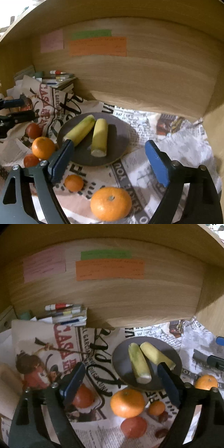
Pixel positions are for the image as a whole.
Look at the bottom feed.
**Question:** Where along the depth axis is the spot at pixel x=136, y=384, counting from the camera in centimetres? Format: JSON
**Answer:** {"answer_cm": 20.4}

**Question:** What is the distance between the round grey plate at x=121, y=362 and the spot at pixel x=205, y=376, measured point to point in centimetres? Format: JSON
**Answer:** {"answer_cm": 21.9}

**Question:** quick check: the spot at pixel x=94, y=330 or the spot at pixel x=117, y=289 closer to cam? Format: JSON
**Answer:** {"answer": "spot at pixel x=94, y=330"}

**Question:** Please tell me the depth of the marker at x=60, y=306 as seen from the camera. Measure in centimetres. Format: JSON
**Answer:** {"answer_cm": 26.8}

